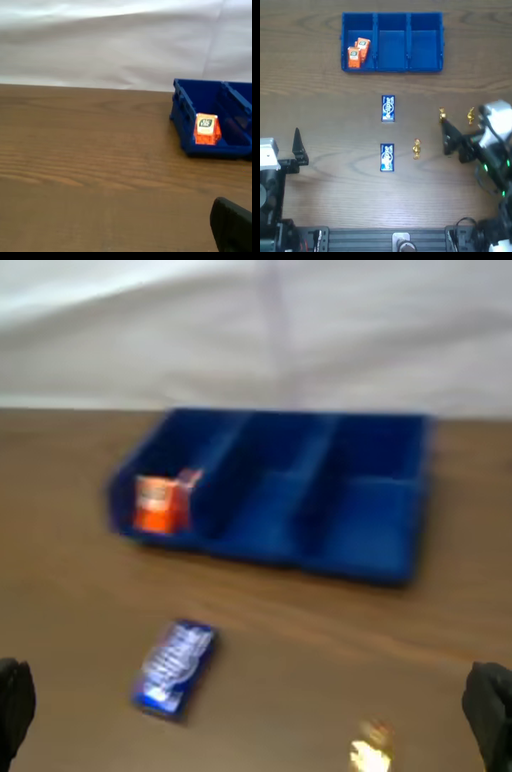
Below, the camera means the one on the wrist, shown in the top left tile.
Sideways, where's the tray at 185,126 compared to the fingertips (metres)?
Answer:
right 0.133 metres
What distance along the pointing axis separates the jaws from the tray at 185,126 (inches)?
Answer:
approx. 11.2 inches
